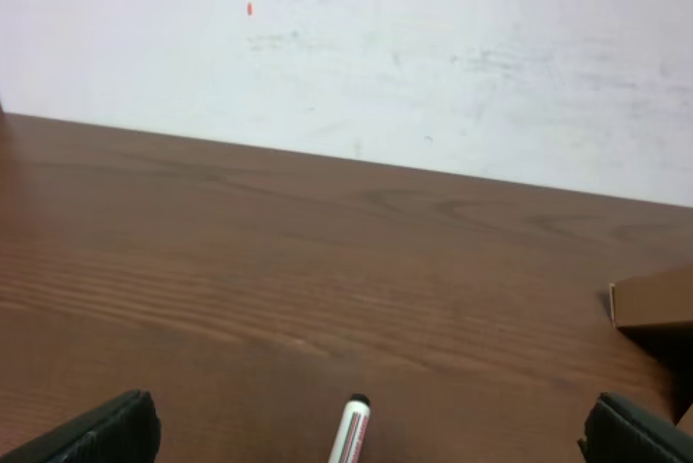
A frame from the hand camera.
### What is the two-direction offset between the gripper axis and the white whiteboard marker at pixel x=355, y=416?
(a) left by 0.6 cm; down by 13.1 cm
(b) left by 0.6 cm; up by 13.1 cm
a

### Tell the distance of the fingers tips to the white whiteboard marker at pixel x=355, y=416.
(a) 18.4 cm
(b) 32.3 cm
a

